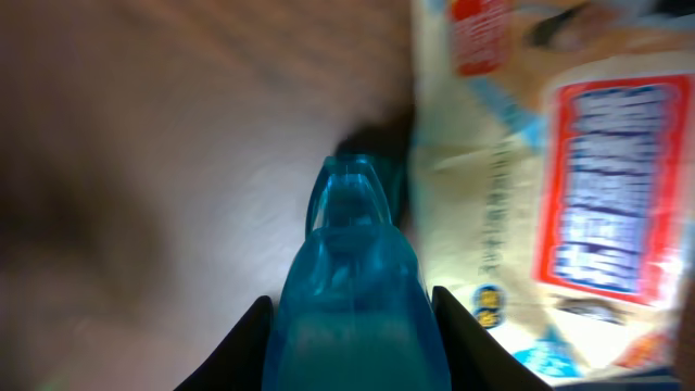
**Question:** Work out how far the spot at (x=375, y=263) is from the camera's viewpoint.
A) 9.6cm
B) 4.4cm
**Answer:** A

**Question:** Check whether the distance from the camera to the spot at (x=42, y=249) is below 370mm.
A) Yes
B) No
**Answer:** A

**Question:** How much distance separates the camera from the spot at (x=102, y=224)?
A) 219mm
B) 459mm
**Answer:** A

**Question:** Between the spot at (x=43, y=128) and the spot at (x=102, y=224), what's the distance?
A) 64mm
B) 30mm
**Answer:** A

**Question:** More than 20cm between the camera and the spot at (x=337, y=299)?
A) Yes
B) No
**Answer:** B

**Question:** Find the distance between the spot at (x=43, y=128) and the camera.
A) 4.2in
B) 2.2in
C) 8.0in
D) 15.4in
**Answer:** C

